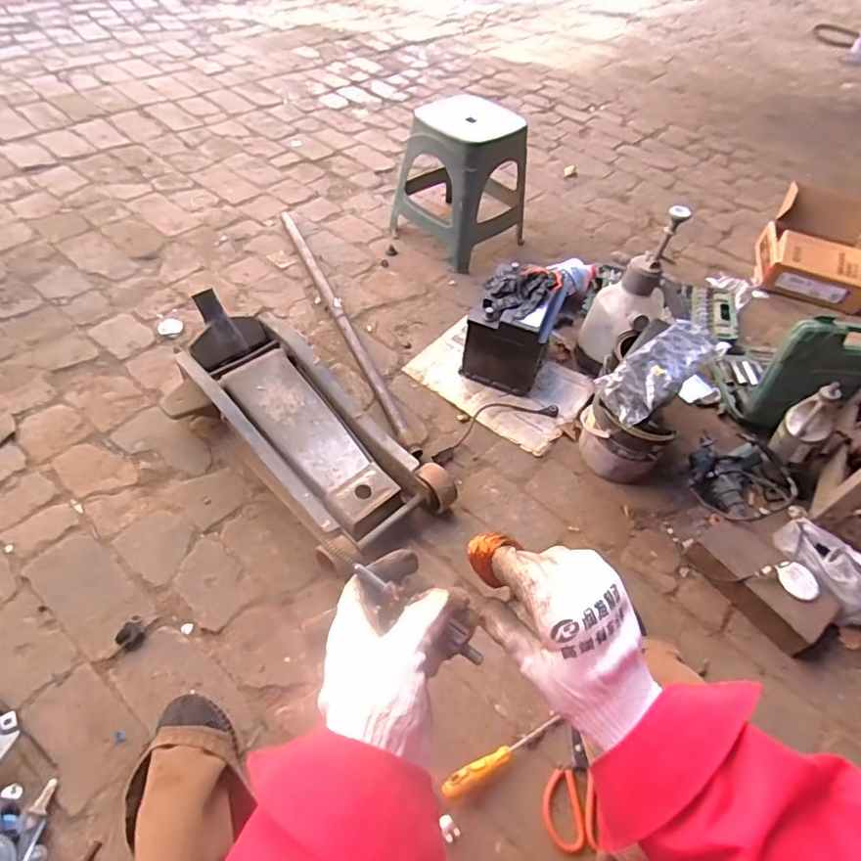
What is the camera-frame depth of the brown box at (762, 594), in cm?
97.0
